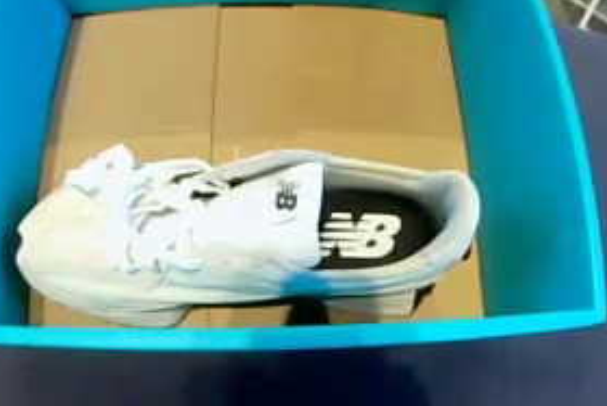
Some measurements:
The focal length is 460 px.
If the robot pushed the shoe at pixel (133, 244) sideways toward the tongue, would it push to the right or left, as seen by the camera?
Right.
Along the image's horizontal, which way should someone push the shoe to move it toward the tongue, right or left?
Right.
